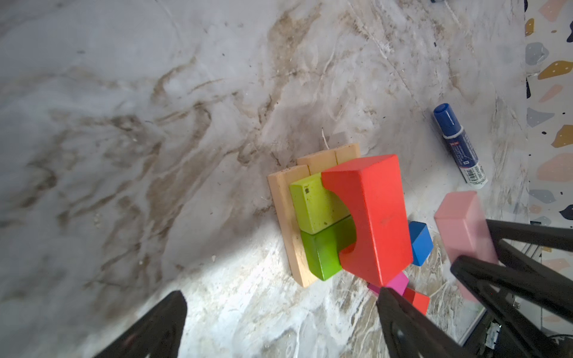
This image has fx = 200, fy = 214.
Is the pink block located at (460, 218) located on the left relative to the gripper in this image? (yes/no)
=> No.
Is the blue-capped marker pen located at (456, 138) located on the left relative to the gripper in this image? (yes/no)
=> No.
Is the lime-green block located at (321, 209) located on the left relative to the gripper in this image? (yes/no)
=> No.
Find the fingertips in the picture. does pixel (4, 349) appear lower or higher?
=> Lower.
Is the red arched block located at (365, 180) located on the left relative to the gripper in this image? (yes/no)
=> No.
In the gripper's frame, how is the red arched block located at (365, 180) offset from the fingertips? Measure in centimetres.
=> right: 3.9, up: 4.9, forward: 2.3
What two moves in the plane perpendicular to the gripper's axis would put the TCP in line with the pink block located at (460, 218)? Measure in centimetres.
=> right: 9.9, up: 2.4
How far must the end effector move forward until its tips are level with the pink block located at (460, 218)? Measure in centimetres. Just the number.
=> 3.0
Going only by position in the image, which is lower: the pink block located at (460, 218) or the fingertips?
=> The fingertips.
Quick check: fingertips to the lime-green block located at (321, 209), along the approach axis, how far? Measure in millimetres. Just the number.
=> 41
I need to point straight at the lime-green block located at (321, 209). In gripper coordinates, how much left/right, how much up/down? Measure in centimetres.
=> right: 2.4, up: 2.2
